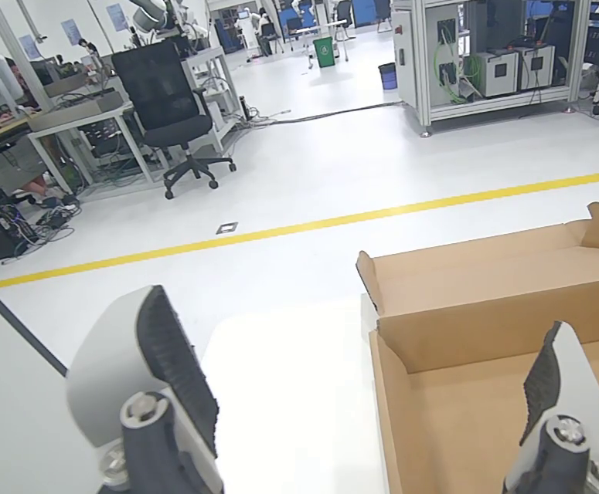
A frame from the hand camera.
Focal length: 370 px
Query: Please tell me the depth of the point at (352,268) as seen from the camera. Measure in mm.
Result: 1801
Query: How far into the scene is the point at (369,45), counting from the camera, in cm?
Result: 598.2
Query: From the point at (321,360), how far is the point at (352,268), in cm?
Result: 141.8
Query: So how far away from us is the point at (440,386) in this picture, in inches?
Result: 12.7
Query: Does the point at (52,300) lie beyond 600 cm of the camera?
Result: no
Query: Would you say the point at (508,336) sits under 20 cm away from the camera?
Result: no
